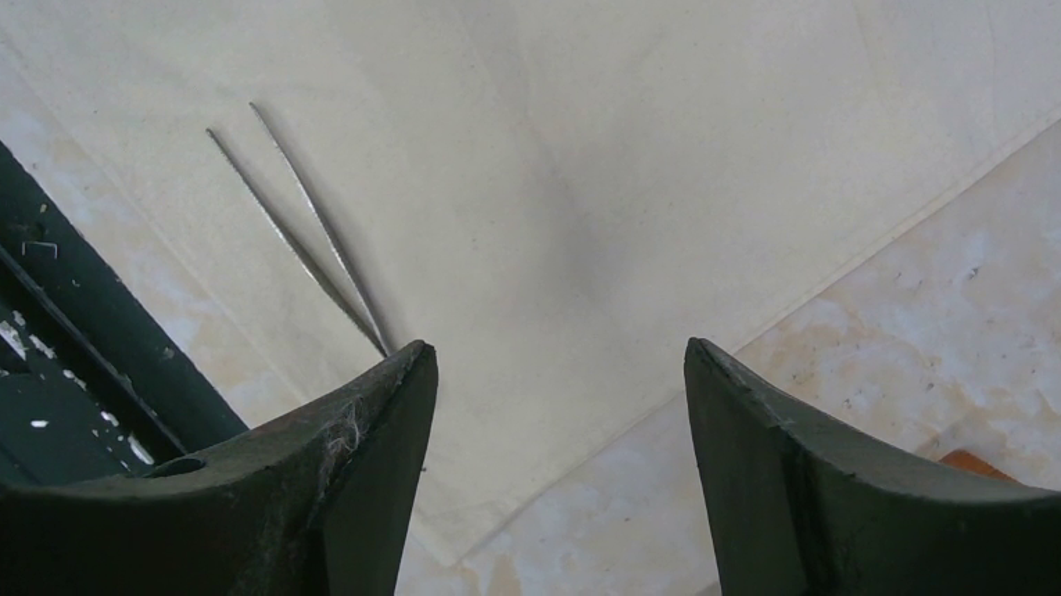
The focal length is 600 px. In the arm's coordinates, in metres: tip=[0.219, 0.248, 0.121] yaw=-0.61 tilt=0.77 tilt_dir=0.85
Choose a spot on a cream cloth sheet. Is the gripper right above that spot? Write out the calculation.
Cream cloth sheet: at (626, 124)
Spot straight below the gripper: (536, 290)
Error right in the picture ≈ 0.036 m
Error up in the picture ≈ 0.069 m
Picture right, in the arm's axes = (cos(yaw), sin(yaw)) = (cos(-0.61), sin(-0.61)) = (0.820, -0.573)
Picture up, in the arm's axes = (-sin(yaw), cos(yaw)) = (0.573, 0.820)
Move = error right · picture right + error up · picture up = 0.036 · (0.820, -0.573) + 0.069 · (0.573, 0.820) = (0.069, 0.036) m
Target = tip + move = (0.219, 0.248) + (0.069, 0.036) = (0.288, 0.284) m
Length of the move = √(0.069² + 0.036²) = 0.078 m
Lined up (within 0.02 m)? 0.078 ≥ 0.02, so no
